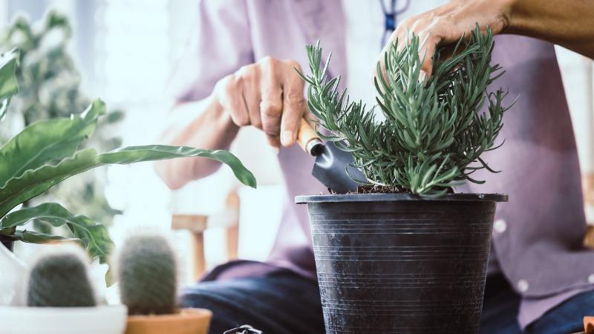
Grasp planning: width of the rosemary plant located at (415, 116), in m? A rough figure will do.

0.21

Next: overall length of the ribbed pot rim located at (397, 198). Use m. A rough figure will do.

0.22

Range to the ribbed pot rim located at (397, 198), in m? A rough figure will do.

1.08

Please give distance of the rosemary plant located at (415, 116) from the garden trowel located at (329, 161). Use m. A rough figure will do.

0.27

